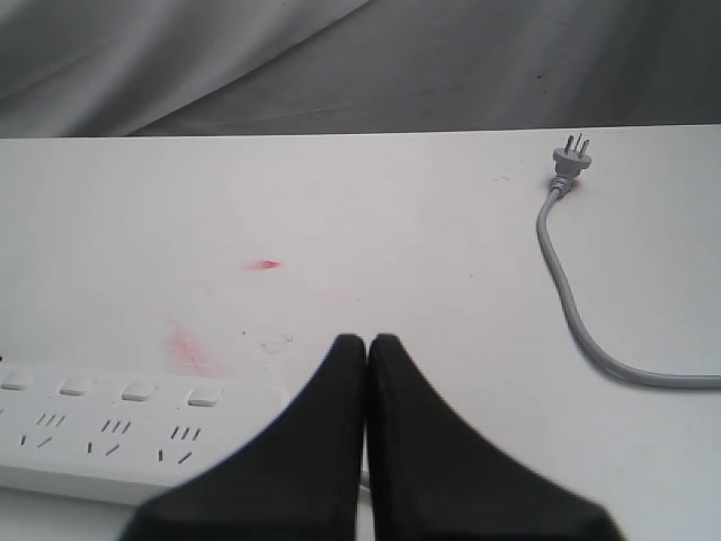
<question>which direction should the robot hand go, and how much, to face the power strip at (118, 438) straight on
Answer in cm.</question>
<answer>Needs 13.0cm left and 13.0cm down to point at the power strip at (118, 438).</answer>
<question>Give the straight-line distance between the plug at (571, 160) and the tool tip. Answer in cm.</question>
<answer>44.6cm in a straight line.</answer>
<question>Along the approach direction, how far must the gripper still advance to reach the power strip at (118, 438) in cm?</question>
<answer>About 14.9cm.</answer>
